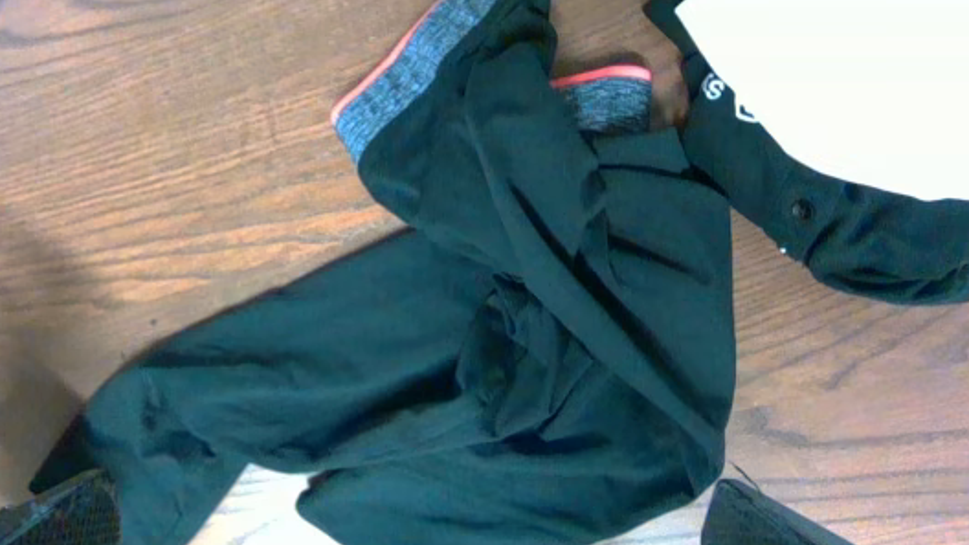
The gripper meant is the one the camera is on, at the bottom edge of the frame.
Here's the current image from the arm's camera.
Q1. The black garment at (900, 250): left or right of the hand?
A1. right

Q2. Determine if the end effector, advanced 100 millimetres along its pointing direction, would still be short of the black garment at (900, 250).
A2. yes

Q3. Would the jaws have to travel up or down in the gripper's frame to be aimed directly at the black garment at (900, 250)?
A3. down

